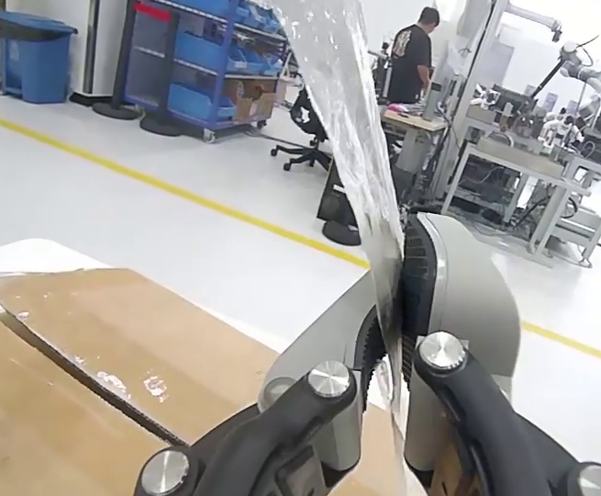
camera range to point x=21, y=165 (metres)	2.30
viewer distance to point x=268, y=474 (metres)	0.07
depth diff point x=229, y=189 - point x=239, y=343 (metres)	2.29
